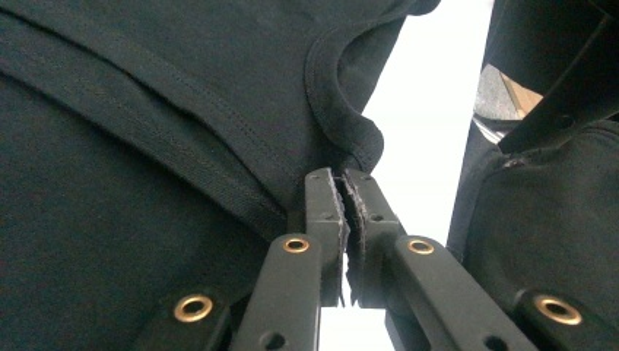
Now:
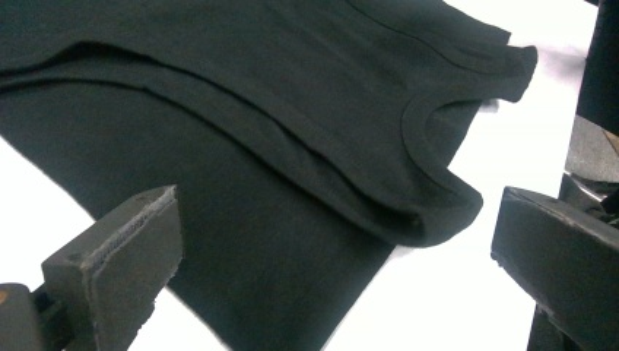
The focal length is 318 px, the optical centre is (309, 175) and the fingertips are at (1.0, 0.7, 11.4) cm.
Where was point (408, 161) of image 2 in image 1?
[309, 117]
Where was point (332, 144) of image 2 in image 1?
[210, 100]
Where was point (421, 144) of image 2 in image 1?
[328, 91]
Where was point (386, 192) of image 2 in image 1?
[281, 165]
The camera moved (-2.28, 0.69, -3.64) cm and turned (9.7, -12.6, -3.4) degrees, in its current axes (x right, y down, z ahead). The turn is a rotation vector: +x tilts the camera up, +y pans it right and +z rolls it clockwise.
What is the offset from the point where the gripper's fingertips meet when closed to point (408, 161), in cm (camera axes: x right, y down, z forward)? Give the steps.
Match in image 1: (309, 117)
Lens distortion: small
With the camera's turn undone = (309, 117) rotated by (-9.7, 12.6, 3.4) degrees = (382, 173)
Parallax in x = 382 - 408 = -26 px
Pixels from centre = 382 - 309 = 73 px
Depth = (focal length · move right - pixels from centre · move ahead) / parallax = (318 · (-2.28) - 73 · (-3.64)) / (-26) = (-725.04 - (-265.72)) / (-26) = -459.32 / (-26) = 17.7 cm
Right of the camera = (x - centre x) · depth / focal length = (408 - 309) · 17.7 / 318 = 5.5 cm
Down from the camera = (y - centre y) · depth / focal length = (161 - 175) · 17.7 / 318 = -0.8 cm
From the fingertips = (right, down, depth) - fingertips = (5.5, -0.8, 17.7) - (1.0, 0.7, 11.4) = (4.5, -1.5, 6.3) cm
Between the fingers? no
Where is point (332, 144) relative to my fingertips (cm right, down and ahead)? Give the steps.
Match in image 1: (210, 100)
Lens distortion: small
With the camera's turn undone = (210, 100) rotated by (-9.7, 12.6, 3.4) degrees = (287, 154)
Parallax in x = 287 - 332 = -45 px
Pixels from centre = 287 - 309 = -22 px
Depth = (focal length · move right - pixels from centre · move ahead) / parallax = (318 · (-2.28) - (-22) · (-3.64)) / (-45) = (-725.04 - 80.08) / (-45) = -805.12 / (-45) = 17.9 cm
Right of the camera = (x - centre x) · depth / focal length = (332 - 309) · 17.9 / 318 = 1.3 cm
Down from the camera = (y - centre y) · depth / focal length = (144 - 175) · 17.9 / 318 = -1.7 cm
From the fingertips = (right, down, depth) - fingertips = (1.3, -1.7, 17.9) - (1.0, 0.7, 11.4) = (0.3, -2.4, 6.5) cm
Between the fingers? no
